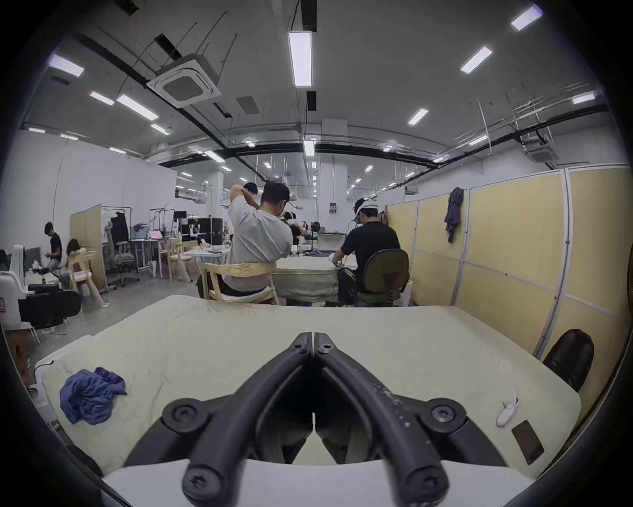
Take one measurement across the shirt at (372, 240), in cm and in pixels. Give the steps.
Real span ≈ 38.5 cm
Opposite edges: (354, 253), (391, 228)
Span in pixels = √((391 - 354)² + (253 - 228)²) = 45 px
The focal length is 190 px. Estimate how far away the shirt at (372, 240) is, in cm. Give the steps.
Depth = focal length · real span / span in pixels = 190 · 38.5 / 45 = 162.6 cm
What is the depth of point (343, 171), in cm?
642.1
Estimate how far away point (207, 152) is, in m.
4.904
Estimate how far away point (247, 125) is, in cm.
612.4
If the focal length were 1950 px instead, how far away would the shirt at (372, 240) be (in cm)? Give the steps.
Depth = focal length · real span / span in pixels = 1950 · 38.5 / 45 = 1668.3 cm
